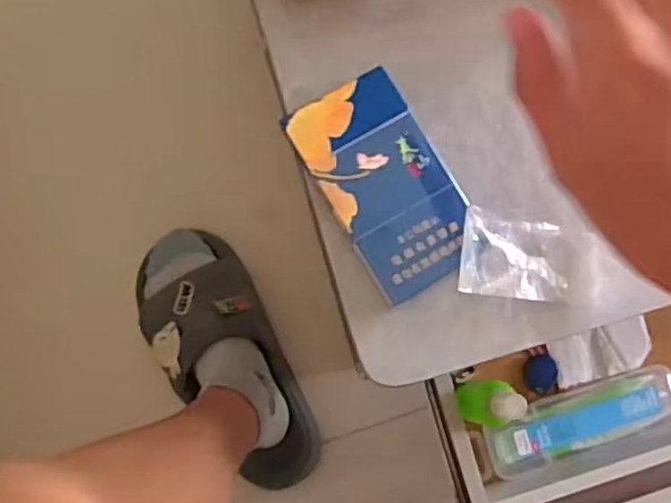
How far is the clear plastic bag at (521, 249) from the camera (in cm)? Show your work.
Opposite edges: (461, 249), (571, 262)
Physical size ≈ 5.2 cm
Size in pixels = √((571 - 461)² + (262 - 249)²) = 111 px
Focal length ≈ 700 px
Depth = focal length × physical size / size in pixels = 700 × 5.2 / 111 = 32.8 cm
